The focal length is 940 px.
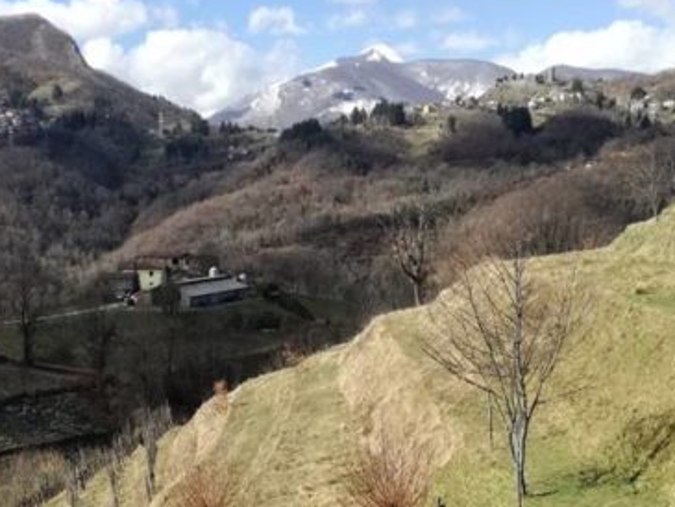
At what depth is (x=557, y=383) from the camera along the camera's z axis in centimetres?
4071

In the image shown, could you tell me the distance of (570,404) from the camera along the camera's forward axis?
38.9 m

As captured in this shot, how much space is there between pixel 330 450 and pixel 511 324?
12857 millimetres

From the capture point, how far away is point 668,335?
121ft

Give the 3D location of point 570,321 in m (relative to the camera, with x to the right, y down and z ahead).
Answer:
(9.81, 2.98, 42.70)

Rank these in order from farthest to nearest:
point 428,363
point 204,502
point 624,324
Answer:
point 428,363 → point 624,324 → point 204,502

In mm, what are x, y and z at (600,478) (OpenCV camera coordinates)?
(8415, 7379, 32224)

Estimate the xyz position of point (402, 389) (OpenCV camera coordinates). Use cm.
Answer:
(311, 679, 4772)

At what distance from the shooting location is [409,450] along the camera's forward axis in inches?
1619

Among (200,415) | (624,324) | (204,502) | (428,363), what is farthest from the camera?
(200,415)

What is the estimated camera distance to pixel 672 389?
33703 millimetres

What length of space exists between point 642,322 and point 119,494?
4115 centimetres

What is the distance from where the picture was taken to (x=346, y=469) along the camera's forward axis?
42.9 metres

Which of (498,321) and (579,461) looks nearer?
(579,461)

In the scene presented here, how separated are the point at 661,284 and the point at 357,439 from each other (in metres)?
15.4

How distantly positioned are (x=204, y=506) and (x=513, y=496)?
10.8 metres

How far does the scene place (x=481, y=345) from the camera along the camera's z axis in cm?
4414

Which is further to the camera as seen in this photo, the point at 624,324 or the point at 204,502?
the point at 624,324

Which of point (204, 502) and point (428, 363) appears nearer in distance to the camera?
point (204, 502)

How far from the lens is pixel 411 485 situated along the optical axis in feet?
95.7

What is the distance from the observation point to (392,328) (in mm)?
58922

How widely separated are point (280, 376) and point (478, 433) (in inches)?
1264

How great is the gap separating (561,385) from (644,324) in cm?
406
